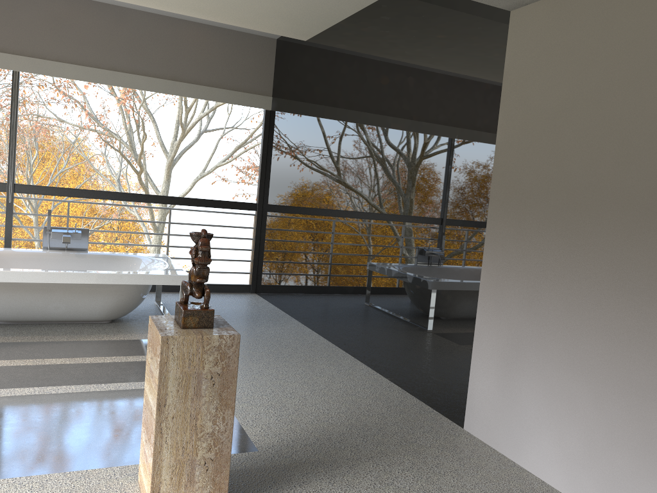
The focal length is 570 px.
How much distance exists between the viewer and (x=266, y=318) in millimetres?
5584

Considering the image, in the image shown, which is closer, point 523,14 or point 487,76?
point 523,14

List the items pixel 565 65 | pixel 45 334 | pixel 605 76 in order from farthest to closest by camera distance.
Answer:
pixel 45 334 → pixel 565 65 → pixel 605 76

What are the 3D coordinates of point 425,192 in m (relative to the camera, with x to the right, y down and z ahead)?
(0.63, -0.31, 3.69)

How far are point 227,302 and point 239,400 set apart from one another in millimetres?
2920

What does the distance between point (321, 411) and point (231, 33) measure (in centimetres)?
465

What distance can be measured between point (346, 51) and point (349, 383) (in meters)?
2.79

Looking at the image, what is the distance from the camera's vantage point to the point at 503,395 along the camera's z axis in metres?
2.95

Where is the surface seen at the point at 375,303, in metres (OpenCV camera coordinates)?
(0.34, 0.46, 4.21)

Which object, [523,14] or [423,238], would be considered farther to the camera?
[423,238]

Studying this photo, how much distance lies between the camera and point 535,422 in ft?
9.01

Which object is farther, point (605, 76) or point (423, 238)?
point (423, 238)

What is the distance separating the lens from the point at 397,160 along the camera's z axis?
4.03 m

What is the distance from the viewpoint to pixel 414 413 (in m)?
3.39

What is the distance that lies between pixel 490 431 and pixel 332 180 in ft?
8.70

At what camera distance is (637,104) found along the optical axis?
2335 mm

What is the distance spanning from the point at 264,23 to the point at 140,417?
3.77 meters

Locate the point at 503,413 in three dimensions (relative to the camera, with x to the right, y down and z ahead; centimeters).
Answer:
(91, 89, 294)

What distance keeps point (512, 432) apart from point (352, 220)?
2.21 m

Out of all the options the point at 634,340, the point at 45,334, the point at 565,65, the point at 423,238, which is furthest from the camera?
the point at 45,334

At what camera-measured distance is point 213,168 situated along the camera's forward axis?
18966 mm

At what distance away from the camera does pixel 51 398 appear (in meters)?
3.13

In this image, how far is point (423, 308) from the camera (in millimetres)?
3650
